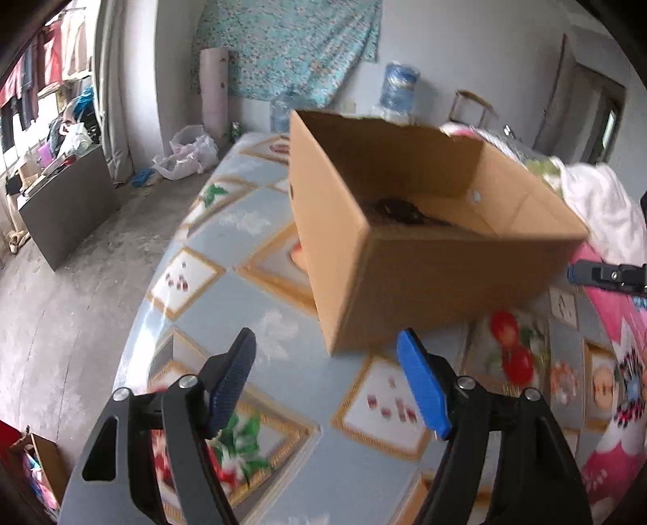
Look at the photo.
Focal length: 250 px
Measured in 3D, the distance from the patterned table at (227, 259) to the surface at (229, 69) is 1825 millimeters.
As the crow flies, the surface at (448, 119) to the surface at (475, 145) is 1856 millimeters.
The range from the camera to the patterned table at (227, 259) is 214 millimeters.
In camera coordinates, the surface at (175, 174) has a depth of 1109 millimeters.
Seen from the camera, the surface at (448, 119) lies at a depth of 1563 millimeters.
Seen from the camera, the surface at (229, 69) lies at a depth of 1215 millimeters.
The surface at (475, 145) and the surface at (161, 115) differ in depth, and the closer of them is the surface at (475, 145).
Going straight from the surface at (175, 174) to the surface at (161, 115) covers 415 millimeters.
